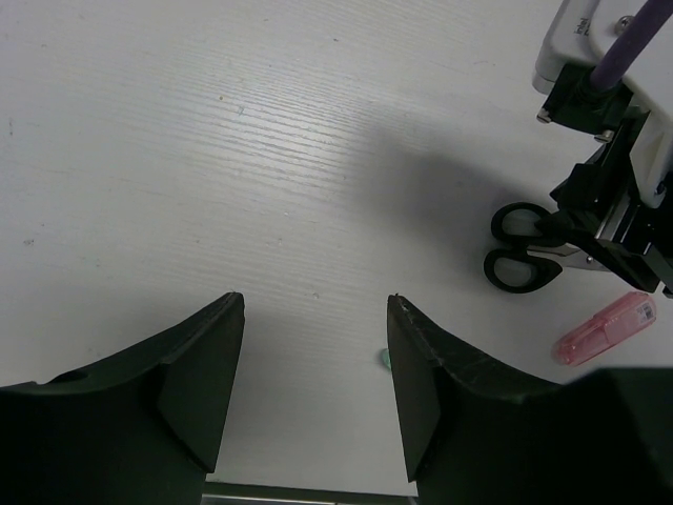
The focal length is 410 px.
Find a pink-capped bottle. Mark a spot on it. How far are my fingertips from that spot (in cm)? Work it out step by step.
Where the fingertips would meet: at (313, 303), depth: about 14.9 cm
Pink-capped bottle: at (625, 318), depth: about 30.8 cm
Ahead = object depth - fingertip depth = 30.8 - 14.9 = 15.9 cm
Right of the fingertips: about 22.9 cm
Down from the fingertips: about 3.0 cm
Distance = sqrt(ahead^2 + right^2 + down^2) = sqrt(15.9^2 + 22.9^2 + 3.0^2) = 28.0 cm
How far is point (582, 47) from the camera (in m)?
0.126
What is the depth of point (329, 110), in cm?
26.1
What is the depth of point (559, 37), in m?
0.128
